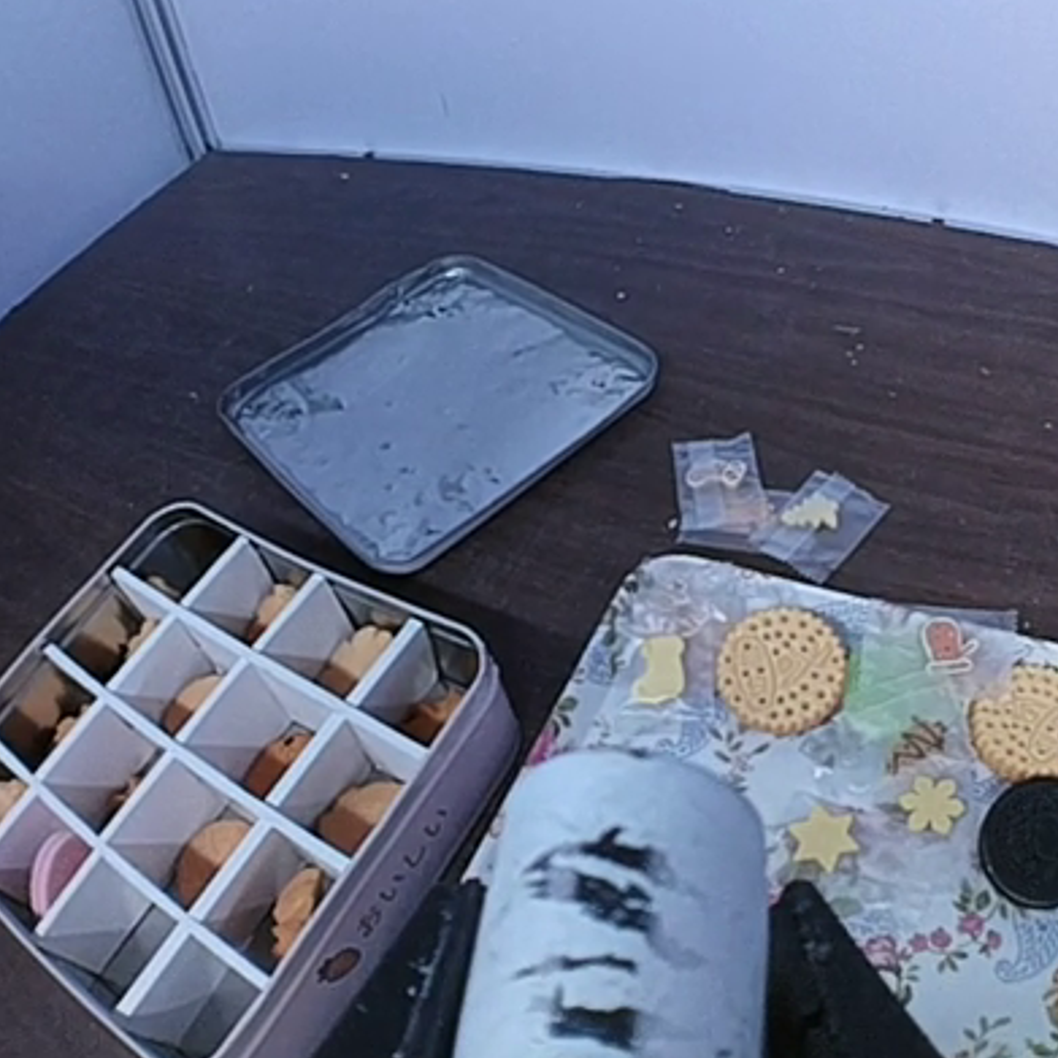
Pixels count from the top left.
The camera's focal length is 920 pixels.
The pink cookie near (63, 851) should sit in the middle of the final image. Trimming is not allowed, only adding canvas: which side, left or right?
[A] left [B] right
-> A
To put the pink cookie near (63, 851) on the opposite side of the white cylinder near (623, 945) in the camera's view, should it be moved left or right?
[A] left [B] right
-> B
If this photo were flipped horizontally, which side of the white cylinder near (623, 945) would the golden cookie near (786, 656) appear on, right or left?
[A] right [B] left
-> B
Pulled directly away from the camera, would the white cylinder near (623, 945) lead the way ahead of the pink cookie near (63, 851)?
[A] yes [B] no
-> B
Suppose a radar at the camera lens pinged once. Would the echo off the pink cookie near (63, 851) arrive before the echo off the white cylinder near (623, 945)?
[A] no [B] yes
-> A
